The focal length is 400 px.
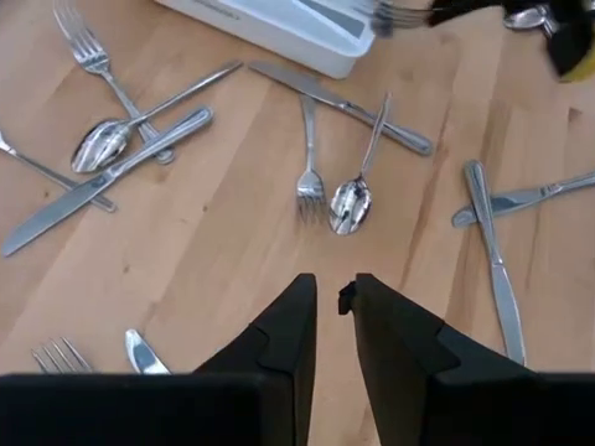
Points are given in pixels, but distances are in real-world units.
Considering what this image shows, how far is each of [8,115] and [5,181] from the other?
2.72 inches

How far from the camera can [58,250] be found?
1.084 feet

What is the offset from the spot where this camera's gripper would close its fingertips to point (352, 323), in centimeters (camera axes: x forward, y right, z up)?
(23.1, 3.7, -6.6)

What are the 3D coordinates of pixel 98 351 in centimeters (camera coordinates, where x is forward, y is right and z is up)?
(30.6, -15.3, -9.9)

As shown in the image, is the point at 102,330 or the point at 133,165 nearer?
the point at 102,330

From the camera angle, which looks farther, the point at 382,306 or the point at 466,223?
the point at 466,223

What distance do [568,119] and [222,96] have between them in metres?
0.396

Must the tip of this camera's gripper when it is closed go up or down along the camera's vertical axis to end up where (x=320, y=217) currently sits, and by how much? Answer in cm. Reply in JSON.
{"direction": "up", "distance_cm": 2.5}

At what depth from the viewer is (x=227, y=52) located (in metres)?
0.433

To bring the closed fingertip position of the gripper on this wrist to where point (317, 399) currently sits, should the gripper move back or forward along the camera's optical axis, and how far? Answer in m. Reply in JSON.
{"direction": "forward", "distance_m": 0.204}

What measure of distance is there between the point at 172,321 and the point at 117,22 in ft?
1.067

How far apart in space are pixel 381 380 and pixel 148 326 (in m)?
0.278

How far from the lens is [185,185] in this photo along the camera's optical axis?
0.368 metres

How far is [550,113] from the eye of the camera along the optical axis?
46.5cm

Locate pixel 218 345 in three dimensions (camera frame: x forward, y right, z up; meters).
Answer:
(0.319, -0.063, -0.098)

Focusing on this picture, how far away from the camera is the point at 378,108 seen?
1.419ft

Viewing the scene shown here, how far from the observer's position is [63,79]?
15.44 inches

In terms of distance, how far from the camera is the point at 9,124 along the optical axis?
0.366 m

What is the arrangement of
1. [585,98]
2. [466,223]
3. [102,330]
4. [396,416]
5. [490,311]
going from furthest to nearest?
[585,98] > [466,223] > [490,311] > [102,330] > [396,416]

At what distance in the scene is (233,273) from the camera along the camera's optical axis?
343mm

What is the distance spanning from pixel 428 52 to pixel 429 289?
28.7cm

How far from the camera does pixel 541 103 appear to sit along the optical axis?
0.468 meters

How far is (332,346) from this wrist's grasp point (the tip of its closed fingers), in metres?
0.238

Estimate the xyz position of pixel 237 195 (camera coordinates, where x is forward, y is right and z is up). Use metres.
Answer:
(0.372, -0.055, 0.026)

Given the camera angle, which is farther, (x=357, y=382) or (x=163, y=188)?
(x=163, y=188)

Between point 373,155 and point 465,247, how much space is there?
12.6 cm

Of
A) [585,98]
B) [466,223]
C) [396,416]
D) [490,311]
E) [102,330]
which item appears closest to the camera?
[396,416]
